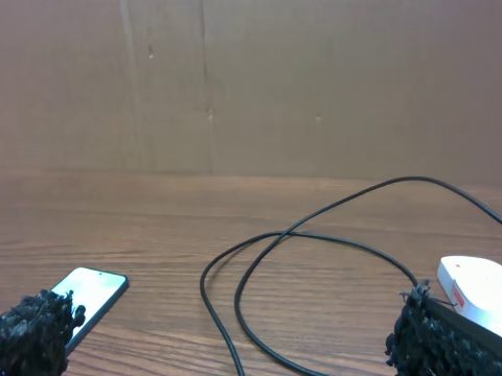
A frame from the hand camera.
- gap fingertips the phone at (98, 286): 32.9 centimeters.
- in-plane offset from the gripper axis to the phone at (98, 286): Left by 15.6 centimeters, then down by 18.6 centimeters.
